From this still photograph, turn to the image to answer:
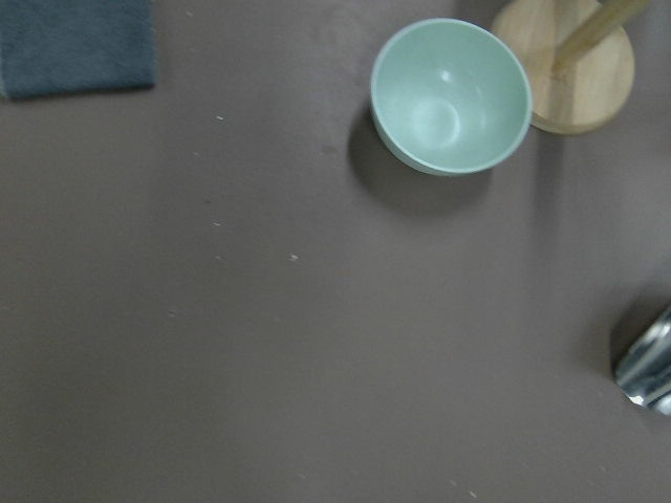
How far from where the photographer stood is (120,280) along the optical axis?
0.383 metres

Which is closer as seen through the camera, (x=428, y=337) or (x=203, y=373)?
(x=203, y=373)

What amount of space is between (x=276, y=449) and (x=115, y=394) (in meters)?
0.130

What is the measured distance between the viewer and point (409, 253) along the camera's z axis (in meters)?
0.419

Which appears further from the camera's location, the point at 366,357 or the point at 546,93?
the point at 546,93

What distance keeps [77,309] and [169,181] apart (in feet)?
0.404

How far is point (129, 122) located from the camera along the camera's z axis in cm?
40.5

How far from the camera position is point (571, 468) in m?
0.409

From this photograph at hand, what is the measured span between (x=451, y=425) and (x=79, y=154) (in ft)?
1.240

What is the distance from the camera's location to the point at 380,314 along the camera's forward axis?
407mm

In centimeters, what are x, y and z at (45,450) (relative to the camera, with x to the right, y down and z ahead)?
(-21.5, 14.8, 35.6)

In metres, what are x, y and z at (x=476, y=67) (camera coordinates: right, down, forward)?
(0.122, -0.159, 0.422)

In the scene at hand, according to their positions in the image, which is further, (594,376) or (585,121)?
(585,121)

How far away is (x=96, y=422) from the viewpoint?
36.4 centimetres

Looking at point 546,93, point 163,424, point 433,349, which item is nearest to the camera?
point 163,424

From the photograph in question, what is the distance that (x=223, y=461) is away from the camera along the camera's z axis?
14.67 inches

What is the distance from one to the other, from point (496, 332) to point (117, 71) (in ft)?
1.270

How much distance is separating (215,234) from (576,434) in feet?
1.147

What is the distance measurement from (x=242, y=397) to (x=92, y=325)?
12.9 cm

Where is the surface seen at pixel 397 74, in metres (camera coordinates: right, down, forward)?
(0.052, -0.148, 0.409)

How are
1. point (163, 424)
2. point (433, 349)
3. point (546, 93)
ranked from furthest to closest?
point (546, 93) → point (433, 349) → point (163, 424)

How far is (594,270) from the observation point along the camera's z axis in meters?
0.441

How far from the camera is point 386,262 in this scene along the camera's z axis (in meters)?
0.415
